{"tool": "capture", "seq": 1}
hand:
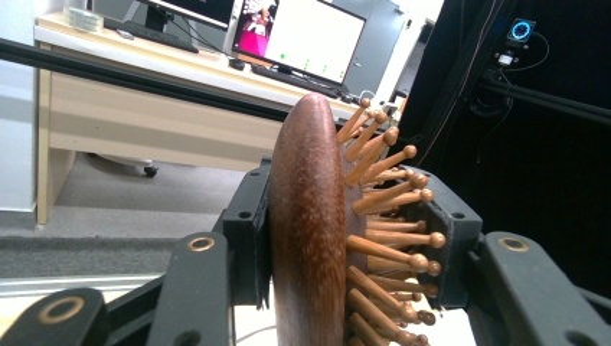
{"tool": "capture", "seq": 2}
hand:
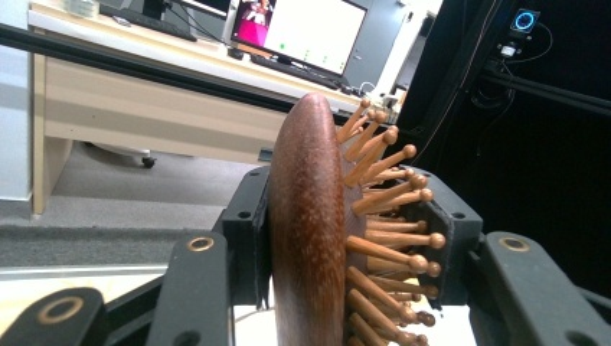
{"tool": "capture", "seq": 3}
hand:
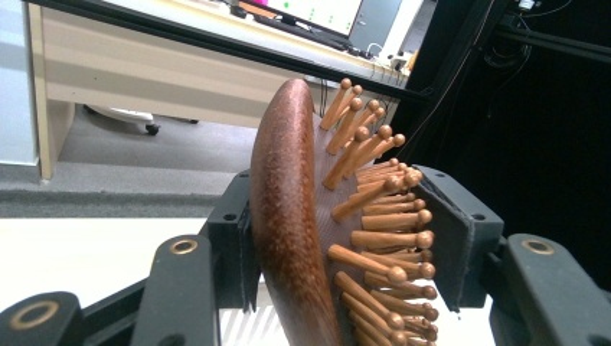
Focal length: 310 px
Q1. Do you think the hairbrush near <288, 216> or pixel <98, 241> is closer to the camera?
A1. hairbrush near <288, 216>

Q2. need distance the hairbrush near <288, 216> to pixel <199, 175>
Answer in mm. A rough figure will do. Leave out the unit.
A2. 1536

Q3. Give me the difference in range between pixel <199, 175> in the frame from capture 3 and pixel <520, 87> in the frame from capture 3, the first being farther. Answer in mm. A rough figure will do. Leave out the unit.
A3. 327

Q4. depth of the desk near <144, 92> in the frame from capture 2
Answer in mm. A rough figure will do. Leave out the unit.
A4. 1119

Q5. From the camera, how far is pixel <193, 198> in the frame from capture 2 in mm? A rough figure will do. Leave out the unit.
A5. 1594

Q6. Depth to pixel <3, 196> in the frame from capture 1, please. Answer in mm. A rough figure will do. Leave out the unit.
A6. 1072

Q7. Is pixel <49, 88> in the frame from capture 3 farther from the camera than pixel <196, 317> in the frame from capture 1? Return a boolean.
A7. true

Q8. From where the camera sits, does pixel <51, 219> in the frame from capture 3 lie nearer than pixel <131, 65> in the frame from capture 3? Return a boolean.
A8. true

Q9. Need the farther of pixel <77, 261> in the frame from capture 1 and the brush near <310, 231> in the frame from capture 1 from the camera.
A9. pixel <77, 261> in the frame from capture 1

